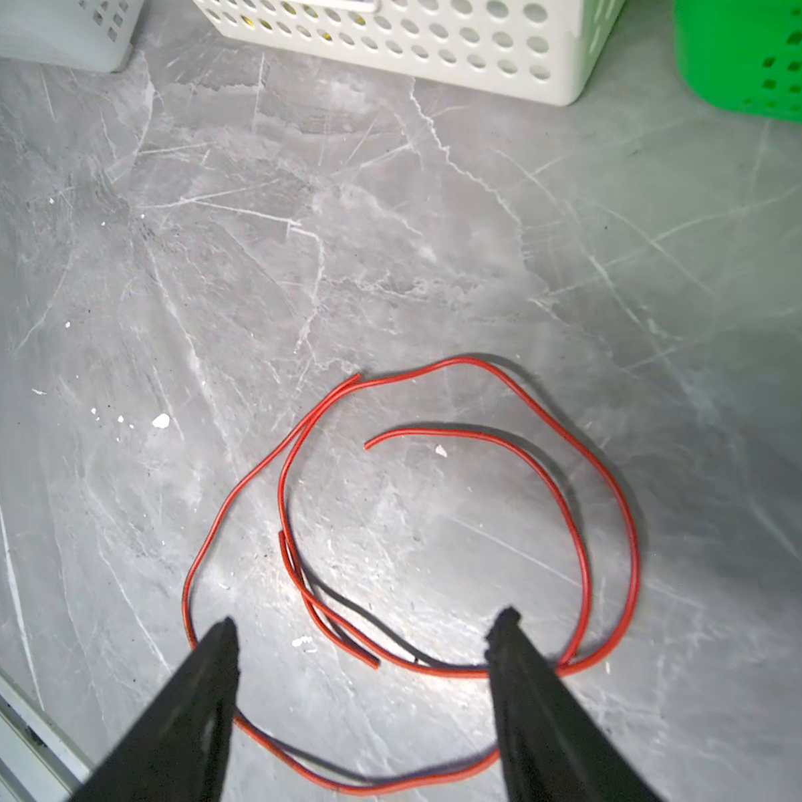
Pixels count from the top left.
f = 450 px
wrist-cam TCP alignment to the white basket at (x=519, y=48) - right 7 centimetres, then up 12 centimetres
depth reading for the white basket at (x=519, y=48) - 18 centimetres
